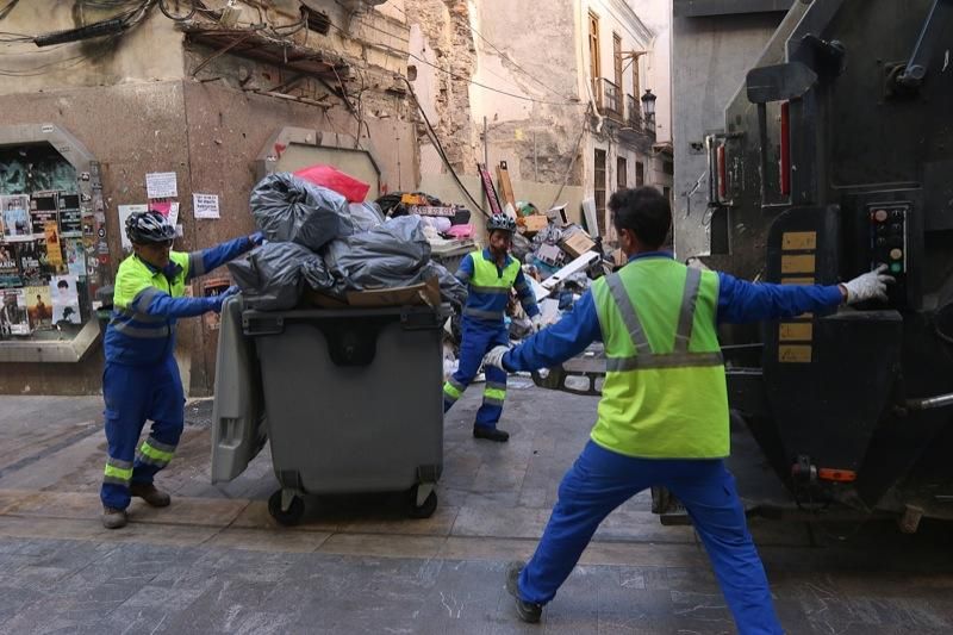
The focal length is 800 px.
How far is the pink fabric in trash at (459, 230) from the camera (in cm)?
971.9
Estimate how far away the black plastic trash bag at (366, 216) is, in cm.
419.5
